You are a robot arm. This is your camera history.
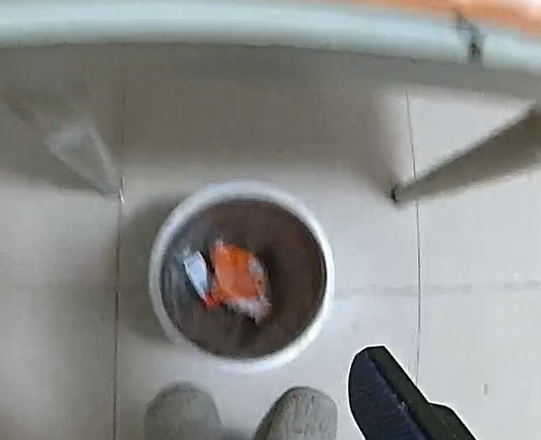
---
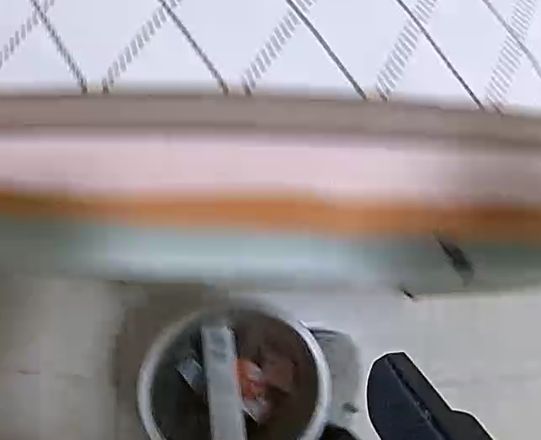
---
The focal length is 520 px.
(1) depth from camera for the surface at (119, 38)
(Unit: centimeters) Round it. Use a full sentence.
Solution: The surface at (119, 38) has a depth from the camera of 23cm.
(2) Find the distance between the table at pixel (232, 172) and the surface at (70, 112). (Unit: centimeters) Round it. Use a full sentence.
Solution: The segment joining the table at pixel (232, 172) and the surface at (70, 112) has a length of 8cm.
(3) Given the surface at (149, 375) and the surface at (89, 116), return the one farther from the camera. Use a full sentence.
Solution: As for the surface at (149, 375) and the surface at (89, 116), the farther away is the surface at (149, 375).
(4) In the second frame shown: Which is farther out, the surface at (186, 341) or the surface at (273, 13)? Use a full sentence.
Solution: Of the surface at (186, 341) and the surface at (273, 13), the more remote from the camera is the surface at (186, 341).
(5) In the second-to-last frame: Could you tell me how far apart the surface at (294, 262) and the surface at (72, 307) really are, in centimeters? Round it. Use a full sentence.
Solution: The Euclidean distance from the surface at (294, 262) to the surface at (72, 307) measures 40cm.
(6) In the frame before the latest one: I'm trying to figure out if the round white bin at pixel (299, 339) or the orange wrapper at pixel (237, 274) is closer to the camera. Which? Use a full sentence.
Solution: Between the round white bin at pixel (299, 339) and the orange wrapper at pixel (237, 274), the lens is nearest to the round white bin.
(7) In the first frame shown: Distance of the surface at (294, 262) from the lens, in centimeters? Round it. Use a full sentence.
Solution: Along the camera's viewing axis, the surface at (294, 262) is 78cm out.
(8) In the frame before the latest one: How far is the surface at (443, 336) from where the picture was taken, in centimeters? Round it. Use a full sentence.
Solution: Judging by eye, the surface at (443, 336) is 100cm from the camera.
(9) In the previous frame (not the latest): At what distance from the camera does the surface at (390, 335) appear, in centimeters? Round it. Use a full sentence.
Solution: Along the camera's viewing axis, the surface at (390, 335) is 98cm out.
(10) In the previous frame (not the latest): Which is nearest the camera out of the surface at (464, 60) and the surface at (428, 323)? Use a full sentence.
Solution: Of the surface at (464, 60) and the surface at (428, 323), the one in front from the camera's view is the surface at (464, 60).
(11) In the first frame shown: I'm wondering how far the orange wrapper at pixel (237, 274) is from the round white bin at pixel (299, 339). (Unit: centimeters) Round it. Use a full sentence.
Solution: In the real scene, the round white bin at pixel (299, 339) and the orange wrapper at pixel (237, 274) are separated by 19cm, point to point.
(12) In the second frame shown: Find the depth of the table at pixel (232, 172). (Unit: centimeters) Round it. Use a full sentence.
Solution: From where the picture was taken, the table at pixel (232, 172) is about 23cm away.
